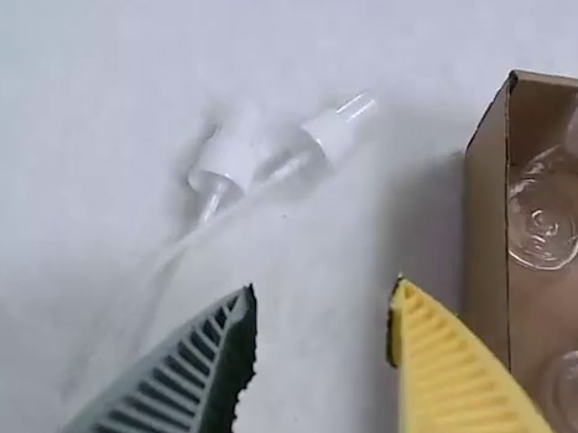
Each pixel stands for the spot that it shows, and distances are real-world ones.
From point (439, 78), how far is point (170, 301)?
about 16.0 cm
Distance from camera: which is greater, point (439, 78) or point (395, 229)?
point (439, 78)
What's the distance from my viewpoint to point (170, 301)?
about 20.4 cm
